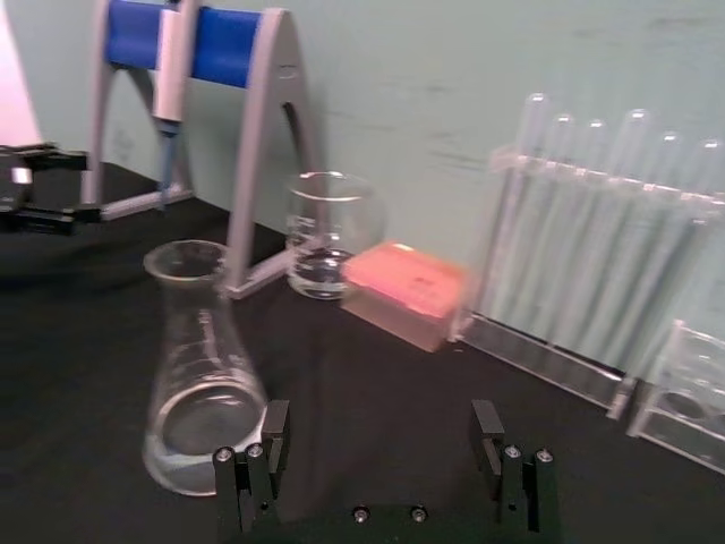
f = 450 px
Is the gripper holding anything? No, its jaws are open with nothing between them.
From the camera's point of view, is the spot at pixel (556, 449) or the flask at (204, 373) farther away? spot at pixel (556, 449)
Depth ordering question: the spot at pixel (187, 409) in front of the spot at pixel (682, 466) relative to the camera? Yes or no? yes
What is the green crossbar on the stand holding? The crossbar is blue; it holds a pipette.
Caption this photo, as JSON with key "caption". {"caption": "Laboratory glassware and a pipette stand on a black surface"}
